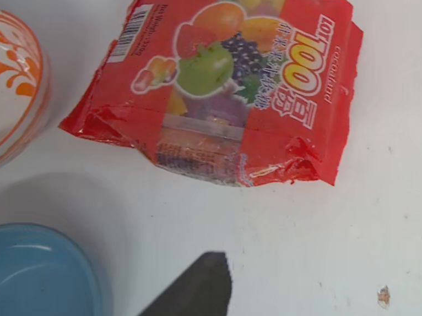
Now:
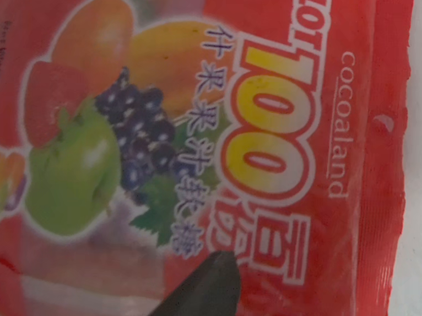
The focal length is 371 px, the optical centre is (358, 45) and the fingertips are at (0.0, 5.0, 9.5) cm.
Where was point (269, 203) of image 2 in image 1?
[301, 93]
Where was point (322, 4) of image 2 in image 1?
[330, 24]
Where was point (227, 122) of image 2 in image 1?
[286, 59]
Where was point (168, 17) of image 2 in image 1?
[262, 15]
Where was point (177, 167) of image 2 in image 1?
[261, 72]
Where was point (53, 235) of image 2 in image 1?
[191, 94]
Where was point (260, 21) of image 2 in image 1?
[303, 25]
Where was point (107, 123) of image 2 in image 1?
[227, 52]
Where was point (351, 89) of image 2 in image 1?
[337, 61]
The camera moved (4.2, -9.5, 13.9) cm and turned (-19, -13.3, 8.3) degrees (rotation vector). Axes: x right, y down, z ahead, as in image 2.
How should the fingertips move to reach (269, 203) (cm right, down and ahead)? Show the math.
In image 1: (301, 93)
Lens distortion: small
With the camera's turn undone = (301, 93) rotated by (19, 13.3, -8.3) degrees = (386, -30)
Shift in y = -30 - 203 = -233 px
Pixels from centre = -30 - 45 = -75 px
Depth = (focal length * move down - pixels from centre * move ahead) / shift = (371 * (-9.5) - (-75) * 13.9) / (-233) = (-3524.5 - (-1042.5)) / (-233) = -2482 / (-233) = 10.7 cm
Right of the camera: about -2.6 cm
Down from the camera: about 4.2 cm
Offset = (right, down, depth) - fingertips = (-2.6, 4.2, 10.7) - (0.0, 5.0, 9.5) = (-2.6, -0.8, 1.2) cm
Would closing now pinch that exact spot? maybe
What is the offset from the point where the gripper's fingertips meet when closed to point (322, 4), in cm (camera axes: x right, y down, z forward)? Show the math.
In image 1: (330, 24)
Lens distortion: small
With the camera's turn undone = (330, 24) rotated by (19, 13.3, -8.3) degrees = (406, -109)
Shift in y = -109 - 4 = -113 px
Pixels from centre = -109 - 45 = -154 px
Depth = (focal length * move down - pixels from centre * move ahead) / shift = (371 * (-9.5) - (-154) * 13.9) / (-113) = (-3524.5 - (-2140.6)) / (-113) = -1383.9 / (-113) = 12.2 cm
Right of the camera = (x - centre x) * depth / focal length = (322 - 358) * 12.2 / 371 = -1.2 cm
Down from the camera = (y - centre y) * depth / focal length = (4 - 45) * 12.2 / 371 = -1.3 cm
Offset = (right, down, depth) - fingertips = (-1.2, -1.3, 12.2) - (0.0, 5.0, 9.5) = (-1.2, -6.3, 2.7) cm
Would closing now pinch that exact spot? no
